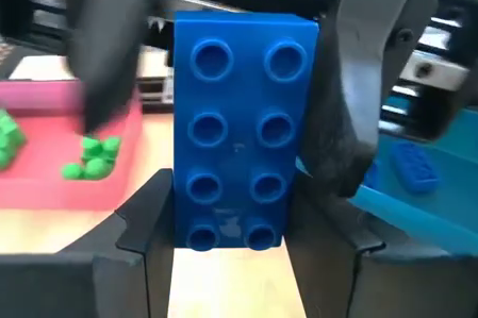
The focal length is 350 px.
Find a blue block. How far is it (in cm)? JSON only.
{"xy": [244, 52], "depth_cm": 7.9}
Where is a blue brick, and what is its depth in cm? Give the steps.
Location: (412, 165)
Edge pixels: (397, 176), (428, 159)
Size in pixels = √((428 − 397)² + (176 − 159)²) = 35 px
Actual size ≈ 4.5 cm
Depth = focal length × actual size / size in pixels = 350 × 4.5 / 35 = 45.0 cm
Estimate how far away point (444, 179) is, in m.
0.415
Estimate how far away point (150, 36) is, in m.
0.138
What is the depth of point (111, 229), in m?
0.068
